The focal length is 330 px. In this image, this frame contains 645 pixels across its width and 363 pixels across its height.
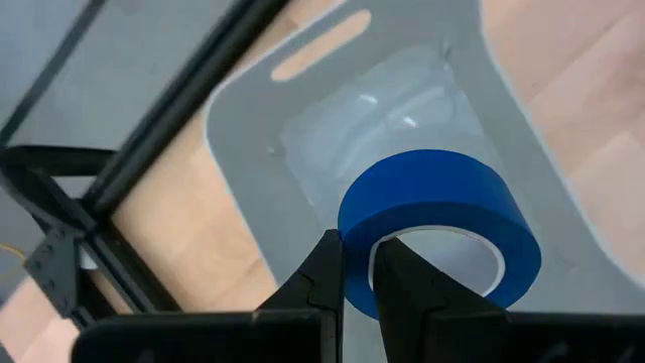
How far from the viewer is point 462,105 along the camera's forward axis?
0.199 metres

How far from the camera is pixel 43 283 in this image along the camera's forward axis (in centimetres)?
26.2

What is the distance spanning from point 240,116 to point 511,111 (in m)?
0.143

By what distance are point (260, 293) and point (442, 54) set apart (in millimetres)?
206

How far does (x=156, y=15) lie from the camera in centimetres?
115.5

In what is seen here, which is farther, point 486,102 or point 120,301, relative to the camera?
point 120,301

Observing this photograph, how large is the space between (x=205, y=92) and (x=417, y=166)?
0.633 feet

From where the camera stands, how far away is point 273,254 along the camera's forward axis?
0.160 meters

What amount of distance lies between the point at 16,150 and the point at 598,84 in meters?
0.408

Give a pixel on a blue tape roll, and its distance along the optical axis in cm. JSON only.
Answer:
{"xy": [433, 218], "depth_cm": 8.7}

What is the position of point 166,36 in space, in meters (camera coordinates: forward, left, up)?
(1.149, 0.562, 0.525)

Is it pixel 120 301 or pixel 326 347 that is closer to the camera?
pixel 326 347

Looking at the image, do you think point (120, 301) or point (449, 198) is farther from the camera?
point (120, 301)

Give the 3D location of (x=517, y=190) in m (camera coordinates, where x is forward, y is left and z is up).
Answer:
(0.197, -0.117, -0.003)

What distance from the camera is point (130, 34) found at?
3.884 ft

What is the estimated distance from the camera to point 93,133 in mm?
1270

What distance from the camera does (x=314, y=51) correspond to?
0.221 meters

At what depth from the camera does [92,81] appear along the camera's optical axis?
1.258 meters
